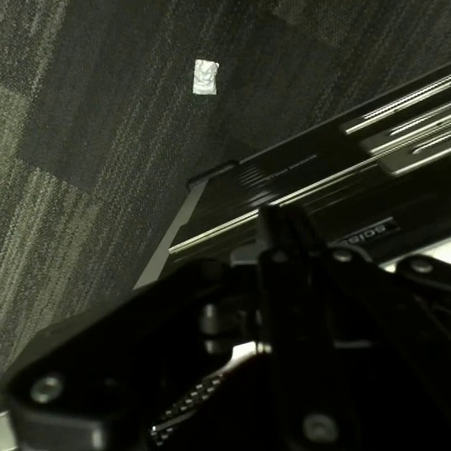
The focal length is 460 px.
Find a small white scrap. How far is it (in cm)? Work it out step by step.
Position in the image: (204, 86)
Endpoints: (204, 94), (207, 60)
Size in the image = sqrt((207 - 204)**2 + (94 - 60)**2) = 34 px
True size ~ 6.3 cm
Distance = focal length * true size / size in the image = 460 * 6.3 / 34 = 85.2 cm
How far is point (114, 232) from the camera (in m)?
1.044
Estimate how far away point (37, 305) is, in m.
1.146
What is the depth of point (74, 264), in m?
1.087
